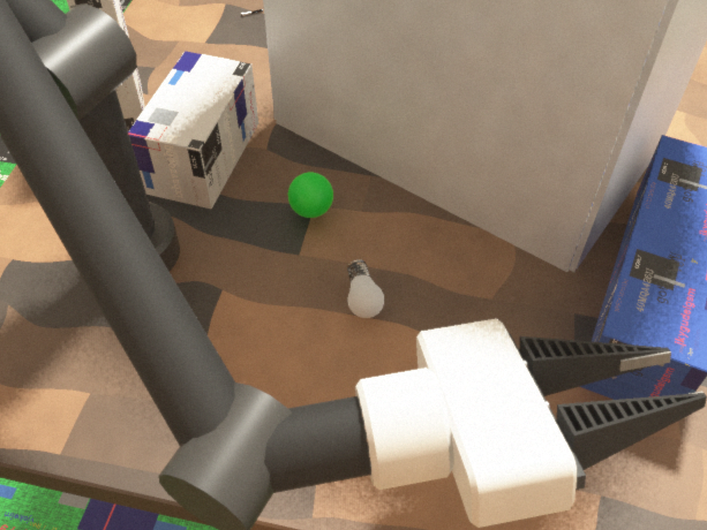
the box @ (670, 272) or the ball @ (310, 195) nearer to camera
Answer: The box.
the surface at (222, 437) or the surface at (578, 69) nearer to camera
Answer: The surface at (222, 437).
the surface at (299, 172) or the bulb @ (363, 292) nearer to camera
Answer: The bulb @ (363, 292).
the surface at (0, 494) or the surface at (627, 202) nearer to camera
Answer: The surface at (627, 202).
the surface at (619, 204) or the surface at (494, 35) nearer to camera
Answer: The surface at (494, 35).
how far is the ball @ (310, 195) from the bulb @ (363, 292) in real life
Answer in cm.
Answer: Estimated: 10.8 cm.
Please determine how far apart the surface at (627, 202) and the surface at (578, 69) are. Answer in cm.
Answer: Roughly 22.5 cm.
